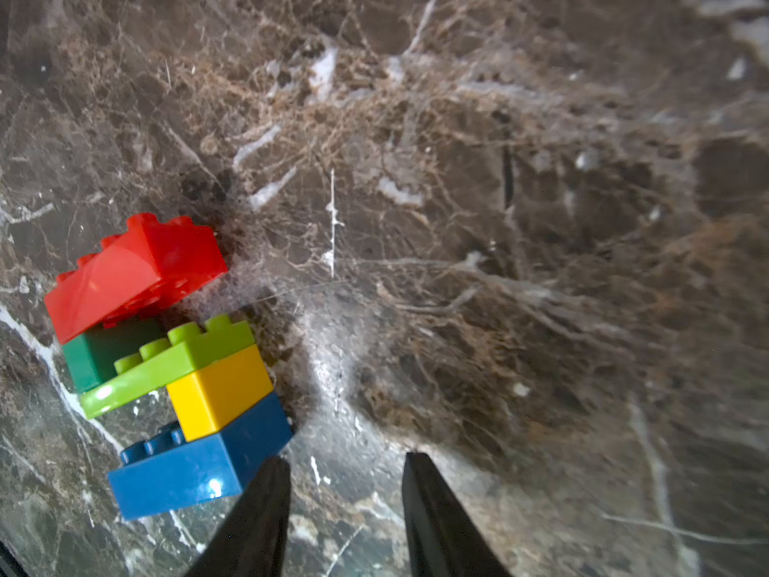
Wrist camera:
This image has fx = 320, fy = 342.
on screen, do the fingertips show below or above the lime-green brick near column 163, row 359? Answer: Below
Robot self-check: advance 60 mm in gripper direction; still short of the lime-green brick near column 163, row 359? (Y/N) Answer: N
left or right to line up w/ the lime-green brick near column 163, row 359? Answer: Left
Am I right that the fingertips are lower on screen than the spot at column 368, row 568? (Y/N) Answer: N
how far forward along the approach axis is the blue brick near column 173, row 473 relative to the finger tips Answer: Roughly 1 cm
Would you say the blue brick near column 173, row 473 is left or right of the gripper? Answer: Left
